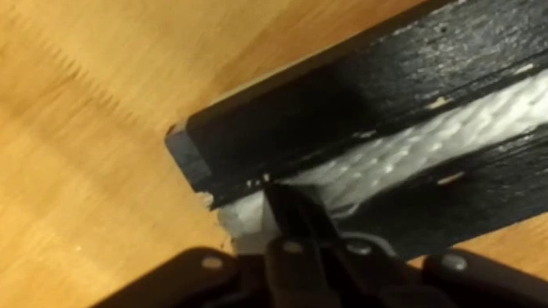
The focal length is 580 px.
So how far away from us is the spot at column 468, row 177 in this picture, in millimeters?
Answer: Approximately 172 mm
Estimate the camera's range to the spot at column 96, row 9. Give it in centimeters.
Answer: Approximately 20.3 cm
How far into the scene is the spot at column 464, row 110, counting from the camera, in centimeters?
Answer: Approximately 16.4 cm
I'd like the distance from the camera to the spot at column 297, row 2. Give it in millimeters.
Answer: Approximately 204 mm
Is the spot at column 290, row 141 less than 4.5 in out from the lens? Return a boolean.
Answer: False
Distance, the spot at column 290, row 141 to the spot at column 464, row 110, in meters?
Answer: Approximately 0.047 m
